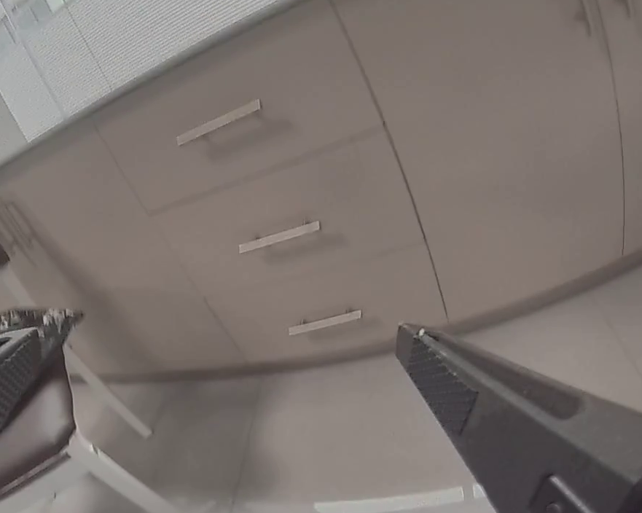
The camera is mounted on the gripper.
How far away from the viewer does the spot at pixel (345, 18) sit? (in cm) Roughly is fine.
44 centimetres
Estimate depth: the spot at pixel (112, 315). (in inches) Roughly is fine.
33 inches
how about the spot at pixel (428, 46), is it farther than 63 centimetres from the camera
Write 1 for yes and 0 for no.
0
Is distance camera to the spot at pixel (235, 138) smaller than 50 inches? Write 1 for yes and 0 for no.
1
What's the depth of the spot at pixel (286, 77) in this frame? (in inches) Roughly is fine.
19 inches
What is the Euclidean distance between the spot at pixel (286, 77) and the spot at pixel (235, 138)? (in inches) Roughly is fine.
5 inches
